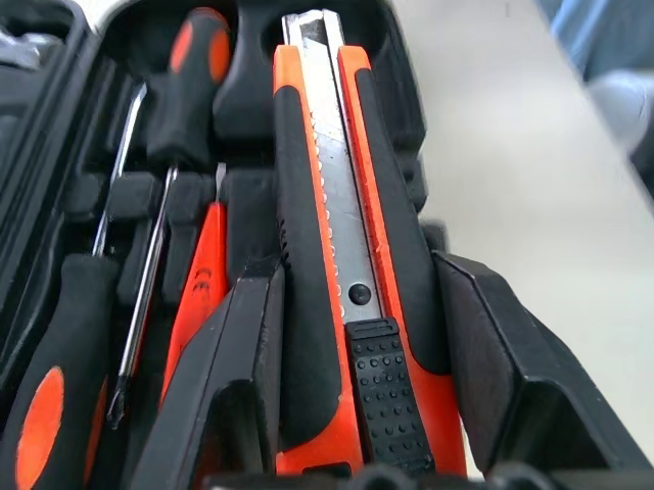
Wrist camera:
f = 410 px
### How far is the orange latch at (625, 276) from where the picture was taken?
No orange latch visible.

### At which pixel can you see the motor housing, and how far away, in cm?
No motor housing in this image.

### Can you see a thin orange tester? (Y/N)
Y.

